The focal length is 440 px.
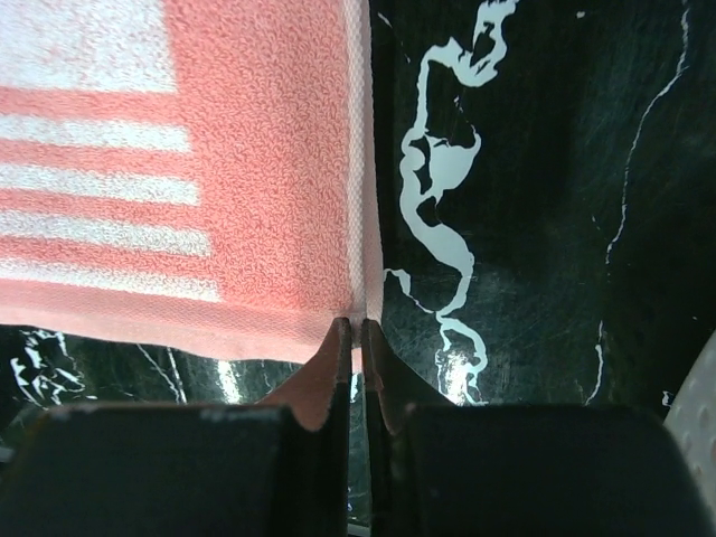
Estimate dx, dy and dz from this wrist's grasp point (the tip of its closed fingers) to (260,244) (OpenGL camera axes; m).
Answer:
(-0.034, 0.029, -0.003)

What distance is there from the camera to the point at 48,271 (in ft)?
0.591

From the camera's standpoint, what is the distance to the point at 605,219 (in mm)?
130

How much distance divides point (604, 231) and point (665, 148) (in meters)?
0.027

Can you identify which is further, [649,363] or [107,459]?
[649,363]

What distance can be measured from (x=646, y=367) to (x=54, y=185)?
223 mm

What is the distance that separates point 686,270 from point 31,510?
0.524 ft

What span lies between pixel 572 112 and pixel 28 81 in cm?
16.9

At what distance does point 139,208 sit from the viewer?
6.13 inches

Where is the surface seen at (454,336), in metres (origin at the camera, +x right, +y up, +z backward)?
(0.034, -0.023, -0.163)

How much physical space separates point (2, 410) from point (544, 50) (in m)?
0.339

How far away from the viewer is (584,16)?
0.107 metres

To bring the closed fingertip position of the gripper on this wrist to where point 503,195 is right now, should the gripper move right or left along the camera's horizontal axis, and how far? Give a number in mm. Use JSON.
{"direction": "right", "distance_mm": 45}

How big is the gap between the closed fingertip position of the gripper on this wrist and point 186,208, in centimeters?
7.3

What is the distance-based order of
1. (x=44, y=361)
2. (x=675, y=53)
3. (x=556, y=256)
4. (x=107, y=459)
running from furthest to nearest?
(x=44, y=361)
(x=556, y=256)
(x=675, y=53)
(x=107, y=459)

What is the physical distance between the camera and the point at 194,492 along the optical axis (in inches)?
1.20

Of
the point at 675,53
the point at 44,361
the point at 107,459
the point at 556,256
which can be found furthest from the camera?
the point at 44,361

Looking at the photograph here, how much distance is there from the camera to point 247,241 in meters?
0.152

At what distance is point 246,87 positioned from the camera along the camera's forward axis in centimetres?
12.9

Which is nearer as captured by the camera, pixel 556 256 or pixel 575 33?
pixel 575 33

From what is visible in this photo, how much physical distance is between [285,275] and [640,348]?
12.5cm

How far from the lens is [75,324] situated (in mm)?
190

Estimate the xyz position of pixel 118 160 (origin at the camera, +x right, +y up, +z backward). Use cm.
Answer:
(-8.4, 3.9, -14.9)

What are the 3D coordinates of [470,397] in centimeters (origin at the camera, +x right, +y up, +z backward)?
(4.4, -5.0, -17.7)

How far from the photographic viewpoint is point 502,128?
0.124 m

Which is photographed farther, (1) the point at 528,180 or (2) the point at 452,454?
(1) the point at 528,180

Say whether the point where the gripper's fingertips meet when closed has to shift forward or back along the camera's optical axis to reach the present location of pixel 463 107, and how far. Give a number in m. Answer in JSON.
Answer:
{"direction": "back", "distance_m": 0.026}
